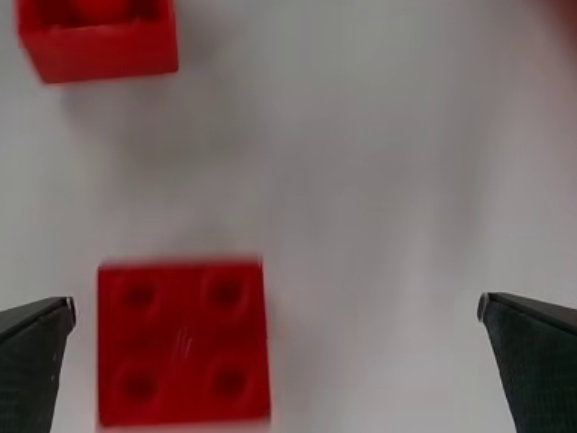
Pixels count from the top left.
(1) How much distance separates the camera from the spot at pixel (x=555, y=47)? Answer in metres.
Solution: 0.167 metres.
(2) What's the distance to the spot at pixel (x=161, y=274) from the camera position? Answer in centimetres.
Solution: 11.6 centimetres.
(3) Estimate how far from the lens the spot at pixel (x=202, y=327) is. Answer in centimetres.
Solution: 11.3 centimetres.
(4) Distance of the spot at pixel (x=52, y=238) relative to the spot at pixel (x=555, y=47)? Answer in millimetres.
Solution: 138 millimetres.
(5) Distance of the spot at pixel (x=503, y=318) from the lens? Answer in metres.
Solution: 0.100 metres.
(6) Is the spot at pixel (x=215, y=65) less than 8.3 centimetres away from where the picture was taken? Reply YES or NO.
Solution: NO.
